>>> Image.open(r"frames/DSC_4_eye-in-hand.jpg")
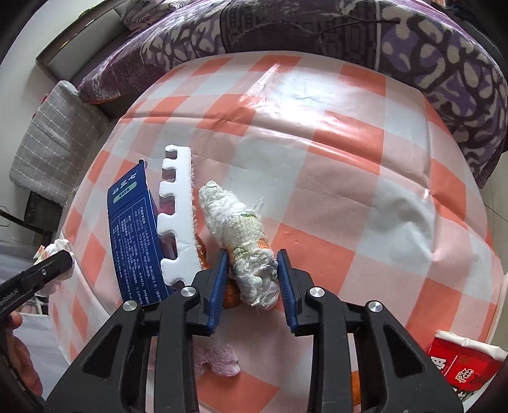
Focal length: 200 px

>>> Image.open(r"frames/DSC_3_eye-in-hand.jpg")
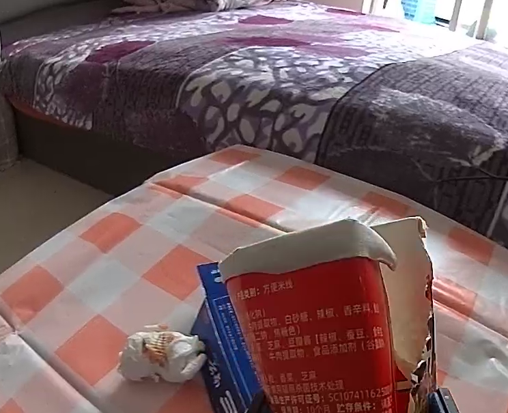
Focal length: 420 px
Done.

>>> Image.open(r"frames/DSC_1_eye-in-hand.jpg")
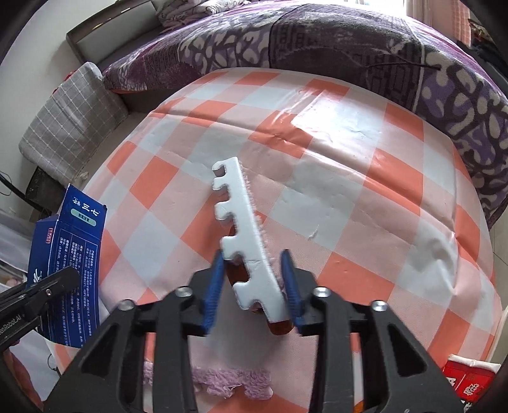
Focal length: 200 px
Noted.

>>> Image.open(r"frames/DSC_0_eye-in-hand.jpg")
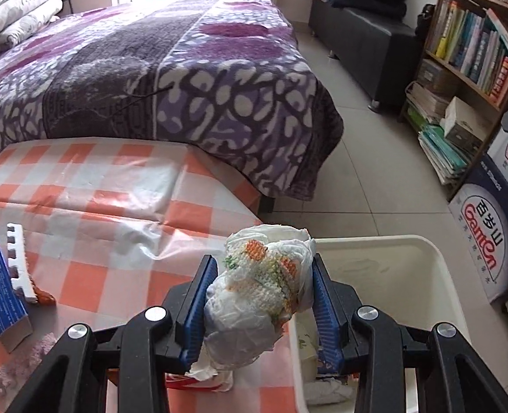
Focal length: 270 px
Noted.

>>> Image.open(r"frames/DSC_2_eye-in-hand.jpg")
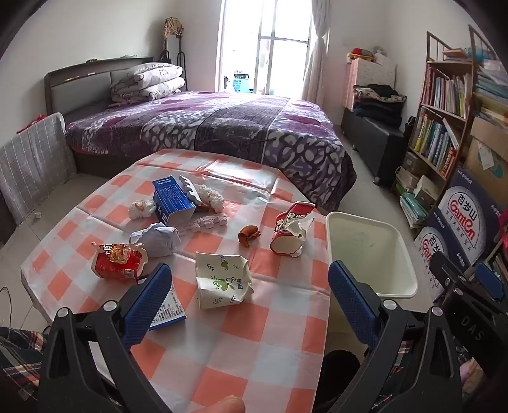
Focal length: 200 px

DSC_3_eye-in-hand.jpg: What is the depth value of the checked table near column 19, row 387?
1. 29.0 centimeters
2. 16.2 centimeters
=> 1. 29.0 centimeters
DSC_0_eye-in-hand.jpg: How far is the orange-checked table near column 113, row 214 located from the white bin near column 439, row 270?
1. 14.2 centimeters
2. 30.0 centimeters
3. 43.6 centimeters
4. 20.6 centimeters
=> 3. 43.6 centimeters
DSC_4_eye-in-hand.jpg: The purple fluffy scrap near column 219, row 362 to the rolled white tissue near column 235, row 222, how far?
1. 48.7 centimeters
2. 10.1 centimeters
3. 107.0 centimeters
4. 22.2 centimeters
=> 2. 10.1 centimeters
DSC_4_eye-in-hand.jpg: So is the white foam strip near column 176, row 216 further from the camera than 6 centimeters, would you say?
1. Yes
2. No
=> 1. Yes
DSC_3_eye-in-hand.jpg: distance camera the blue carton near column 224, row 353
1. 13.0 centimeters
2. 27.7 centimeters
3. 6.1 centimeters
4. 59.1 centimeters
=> 2. 27.7 centimeters
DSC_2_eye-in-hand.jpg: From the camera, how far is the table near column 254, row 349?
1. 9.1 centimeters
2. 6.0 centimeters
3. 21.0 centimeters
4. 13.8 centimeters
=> 3. 21.0 centimeters
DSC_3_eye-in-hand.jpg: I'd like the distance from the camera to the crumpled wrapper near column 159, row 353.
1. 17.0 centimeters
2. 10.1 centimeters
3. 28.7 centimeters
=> 3. 28.7 centimeters
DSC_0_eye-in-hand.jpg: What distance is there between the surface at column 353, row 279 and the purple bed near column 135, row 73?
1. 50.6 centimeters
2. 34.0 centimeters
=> 1. 50.6 centimeters
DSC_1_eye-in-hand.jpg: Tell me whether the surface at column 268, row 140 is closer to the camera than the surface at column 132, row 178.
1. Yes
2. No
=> 1. Yes
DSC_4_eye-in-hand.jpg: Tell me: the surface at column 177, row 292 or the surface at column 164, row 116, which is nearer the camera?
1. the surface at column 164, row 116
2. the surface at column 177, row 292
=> 2. the surface at column 177, row 292
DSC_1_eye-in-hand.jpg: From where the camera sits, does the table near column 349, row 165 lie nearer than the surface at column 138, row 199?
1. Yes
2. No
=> 1. Yes
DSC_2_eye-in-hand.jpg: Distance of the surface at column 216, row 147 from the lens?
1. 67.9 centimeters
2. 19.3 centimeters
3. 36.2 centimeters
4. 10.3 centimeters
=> 1. 67.9 centimeters
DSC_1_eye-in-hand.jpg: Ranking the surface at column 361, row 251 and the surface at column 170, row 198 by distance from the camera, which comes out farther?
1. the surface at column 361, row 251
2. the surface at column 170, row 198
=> 2. the surface at column 170, row 198
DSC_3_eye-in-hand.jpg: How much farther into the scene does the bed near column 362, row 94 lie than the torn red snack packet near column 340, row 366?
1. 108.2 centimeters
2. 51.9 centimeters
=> 2. 51.9 centimeters
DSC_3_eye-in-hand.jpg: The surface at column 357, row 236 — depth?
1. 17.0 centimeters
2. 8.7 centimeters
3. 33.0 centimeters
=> 2. 8.7 centimeters
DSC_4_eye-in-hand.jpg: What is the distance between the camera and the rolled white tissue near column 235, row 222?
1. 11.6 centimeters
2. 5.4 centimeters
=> 1. 11.6 centimeters
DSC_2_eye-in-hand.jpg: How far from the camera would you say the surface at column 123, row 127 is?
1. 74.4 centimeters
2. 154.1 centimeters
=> 1. 74.4 centimeters
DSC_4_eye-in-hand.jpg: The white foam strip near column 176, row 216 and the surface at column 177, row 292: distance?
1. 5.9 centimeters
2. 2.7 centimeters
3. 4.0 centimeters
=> 1. 5.9 centimeters
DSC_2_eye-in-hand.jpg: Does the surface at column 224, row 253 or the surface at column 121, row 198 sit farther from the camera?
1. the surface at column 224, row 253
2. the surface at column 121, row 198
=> 2. the surface at column 121, row 198
